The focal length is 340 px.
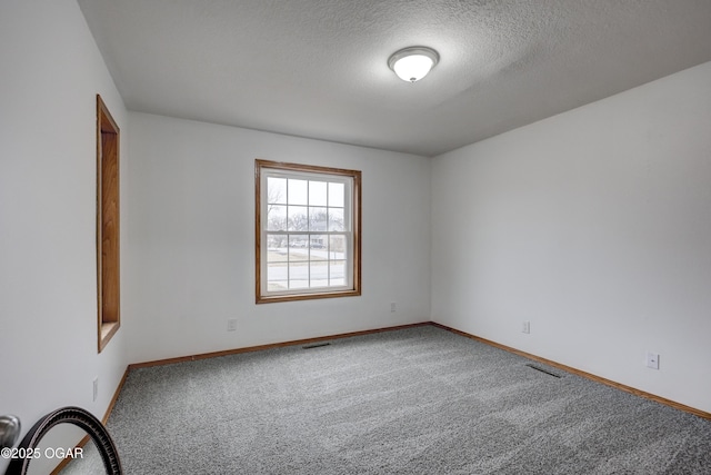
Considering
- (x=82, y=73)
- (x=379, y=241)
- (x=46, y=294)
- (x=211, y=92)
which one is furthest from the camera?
(x=379, y=241)

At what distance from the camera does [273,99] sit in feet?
9.87

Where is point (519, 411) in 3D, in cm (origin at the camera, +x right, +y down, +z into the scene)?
(118, 124, 246)

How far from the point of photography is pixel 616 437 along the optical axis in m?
2.13

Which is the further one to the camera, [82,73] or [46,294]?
[82,73]

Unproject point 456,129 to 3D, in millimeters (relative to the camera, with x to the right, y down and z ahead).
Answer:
(1114, -1194, 3799)

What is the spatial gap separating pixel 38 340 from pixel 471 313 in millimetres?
4081

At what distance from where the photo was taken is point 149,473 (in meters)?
1.81

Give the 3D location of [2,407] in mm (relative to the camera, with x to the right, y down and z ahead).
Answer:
(-1190, 574, 1157)

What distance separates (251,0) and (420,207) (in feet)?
11.8

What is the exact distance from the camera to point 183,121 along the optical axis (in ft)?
11.5

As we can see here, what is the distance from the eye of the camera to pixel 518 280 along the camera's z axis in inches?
148

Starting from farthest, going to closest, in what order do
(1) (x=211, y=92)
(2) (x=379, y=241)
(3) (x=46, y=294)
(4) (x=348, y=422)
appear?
(2) (x=379, y=241) → (1) (x=211, y=92) → (4) (x=348, y=422) → (3) (x=46, y=294)

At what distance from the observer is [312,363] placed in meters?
3.44

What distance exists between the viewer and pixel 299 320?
407cm

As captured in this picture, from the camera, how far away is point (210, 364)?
3.39m

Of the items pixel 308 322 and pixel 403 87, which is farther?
pixel 308 322

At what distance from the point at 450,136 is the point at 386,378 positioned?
2775 millimetres

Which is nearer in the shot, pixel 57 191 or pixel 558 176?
pixel 57 191

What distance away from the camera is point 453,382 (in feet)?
9.78

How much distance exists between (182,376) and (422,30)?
332 cm

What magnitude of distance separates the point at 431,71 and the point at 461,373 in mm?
2589

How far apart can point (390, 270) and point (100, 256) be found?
3.30 meters
